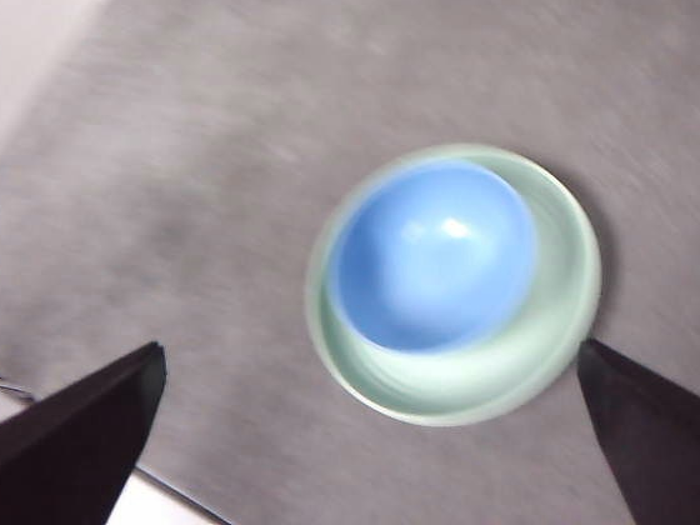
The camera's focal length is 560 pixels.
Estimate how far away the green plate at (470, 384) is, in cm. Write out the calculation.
Physical size ≈ 20.0 cm
Edges: (348, 391), (558, 181)
Size in pixels = sqrt((558 - 348)^2 + (391 - 181)^2) = 297 px
Depth = focal length * physical size / size in pixels = 560 * 20.0 / 297 = 37.7 cm
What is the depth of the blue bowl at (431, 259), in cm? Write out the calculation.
Physical size ≈ 14.0 cm
Edges: (330, 255), (535, 255)
Size in pixels = 535 - 330 = 205 px
Depth = focal length * physical size / size in pixels = 560 * 14.0 / 205 = 38.2 cm
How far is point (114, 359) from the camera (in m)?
0.514
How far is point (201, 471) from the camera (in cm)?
42.8
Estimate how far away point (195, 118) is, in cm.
62.0
